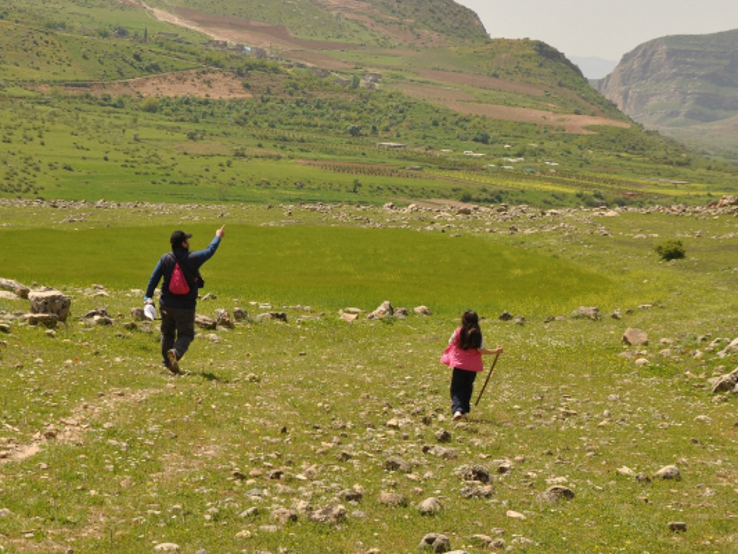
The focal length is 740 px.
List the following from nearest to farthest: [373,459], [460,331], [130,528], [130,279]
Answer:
[130,528], [373,459], [460,331], [130,279]

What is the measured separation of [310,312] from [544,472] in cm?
2255

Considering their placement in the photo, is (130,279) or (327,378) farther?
(130,279)

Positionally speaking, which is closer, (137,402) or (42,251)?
(137,402)

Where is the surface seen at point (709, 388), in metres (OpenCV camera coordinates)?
(10.80, 3.54, 24.53)

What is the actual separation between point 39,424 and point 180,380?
5.77m

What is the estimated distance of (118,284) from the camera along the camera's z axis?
39877 millimetres

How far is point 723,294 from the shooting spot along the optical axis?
41694 millimetres

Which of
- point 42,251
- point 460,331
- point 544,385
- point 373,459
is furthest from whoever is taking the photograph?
point 42,251

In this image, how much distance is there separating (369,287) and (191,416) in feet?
95.4

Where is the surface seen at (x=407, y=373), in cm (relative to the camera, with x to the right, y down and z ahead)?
(130, 328, 2559)

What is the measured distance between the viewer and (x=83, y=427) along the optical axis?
15187 millimetres

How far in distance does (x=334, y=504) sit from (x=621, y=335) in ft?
77.1

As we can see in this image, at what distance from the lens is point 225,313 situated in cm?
3097

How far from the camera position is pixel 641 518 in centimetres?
1323

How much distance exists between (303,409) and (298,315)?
55.2 ft

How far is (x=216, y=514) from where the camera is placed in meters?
11.9

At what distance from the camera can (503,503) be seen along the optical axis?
13738mm

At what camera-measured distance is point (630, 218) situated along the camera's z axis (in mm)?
77347

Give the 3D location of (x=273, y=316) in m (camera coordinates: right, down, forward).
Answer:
(-4.33, 1.78, 33.47)

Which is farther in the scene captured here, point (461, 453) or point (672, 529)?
point (461, 453)

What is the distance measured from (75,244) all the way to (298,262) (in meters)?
17.1

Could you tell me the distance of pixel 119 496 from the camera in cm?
1207
